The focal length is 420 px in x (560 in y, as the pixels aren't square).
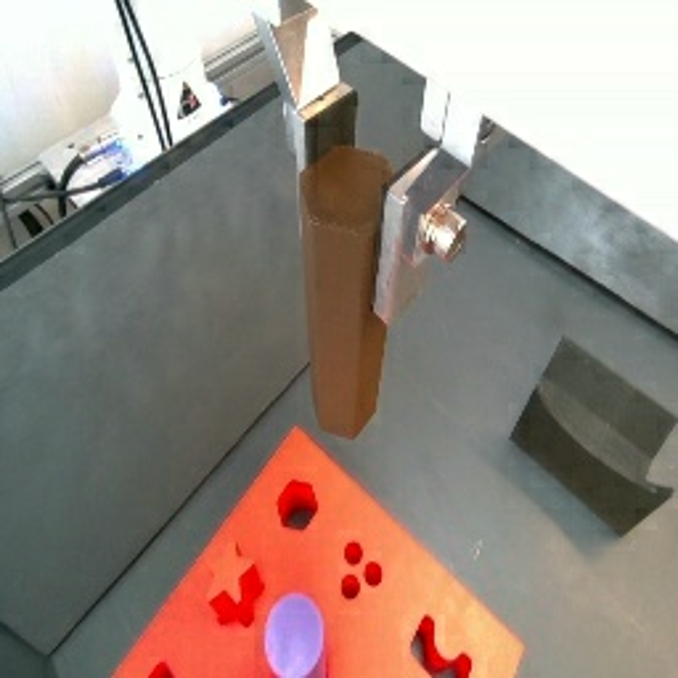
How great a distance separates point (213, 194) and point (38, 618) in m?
0.322

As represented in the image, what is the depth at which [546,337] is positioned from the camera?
0.505m

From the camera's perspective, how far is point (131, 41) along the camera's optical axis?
17.94 inches

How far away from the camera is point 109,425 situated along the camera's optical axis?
0.372 metres

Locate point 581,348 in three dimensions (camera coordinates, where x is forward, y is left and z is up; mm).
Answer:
(452, -275, -5)

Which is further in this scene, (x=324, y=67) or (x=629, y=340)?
(x=629, y=340)

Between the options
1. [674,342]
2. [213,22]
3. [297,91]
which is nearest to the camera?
[297,91]

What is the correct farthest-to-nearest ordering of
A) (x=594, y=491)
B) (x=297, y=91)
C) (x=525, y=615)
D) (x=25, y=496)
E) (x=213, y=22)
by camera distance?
(x=213, y=22), (x=594, y=491), (x=525, y=615), (x=25, y=496), (x=297, y=91)

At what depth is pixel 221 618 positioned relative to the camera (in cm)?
30.8

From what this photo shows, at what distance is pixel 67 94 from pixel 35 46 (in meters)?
0.067

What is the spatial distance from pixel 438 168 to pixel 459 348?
0.411 metres

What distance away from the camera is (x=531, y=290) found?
0.542 meters

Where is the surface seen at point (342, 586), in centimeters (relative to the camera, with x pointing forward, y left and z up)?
(33.5, -1.0, -14.9)

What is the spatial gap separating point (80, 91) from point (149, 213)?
502 millimetres

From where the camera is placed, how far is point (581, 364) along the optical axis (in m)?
0.451

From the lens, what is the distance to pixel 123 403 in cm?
37.8

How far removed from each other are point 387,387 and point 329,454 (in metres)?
0.090

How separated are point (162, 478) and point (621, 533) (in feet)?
1.440

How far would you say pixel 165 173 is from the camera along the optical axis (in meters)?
0.401

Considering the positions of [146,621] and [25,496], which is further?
[146,621]

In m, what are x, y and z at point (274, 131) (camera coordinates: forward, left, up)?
(0.459, 0.063, 0.175)

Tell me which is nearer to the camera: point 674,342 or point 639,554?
point 639,554

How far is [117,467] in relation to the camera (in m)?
0.375
